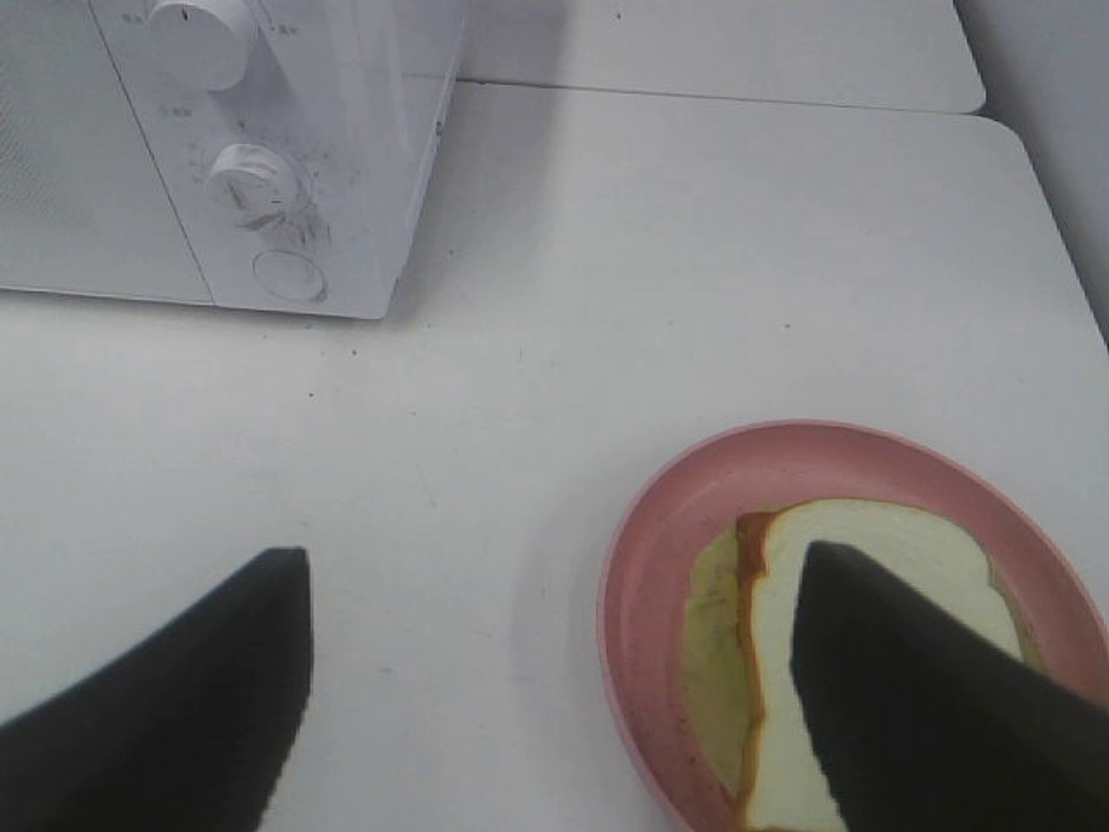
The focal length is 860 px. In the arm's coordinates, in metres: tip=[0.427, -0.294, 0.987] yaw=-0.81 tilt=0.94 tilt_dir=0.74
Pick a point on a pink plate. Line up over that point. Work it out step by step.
Pink plate: pixel (645, 522)
Where the gripper would land: (521, 824)
Error right in the picture ≈ 0.054 m
Error up in the picture ≈ 0.118 m
Picture right, in the arm's axes = (cos(yaw), sin(yaw)) = (cos(-0.81), sin(-0.81)) = (0.689, -0.724)
Picture up, in the arm's axes = (-sin(yaw), cos(yaw)) = (0.724, 0.689)
Move = error right × picture right + error up × picture up = 0.054 × (0.689, -0.724) + 0.118 × (0.724, 0.689) = (0.123, 0.042) m
Goal = tip + move = (0.427, -0.294) + (0.123, 0.042) = (0.550, -0.252) m
Length of the move = √(0.123² + 0.042²) = 0.130 m
Lined up to begin with (within 0.02 m)? 0.130 ≥ 0.02, so no
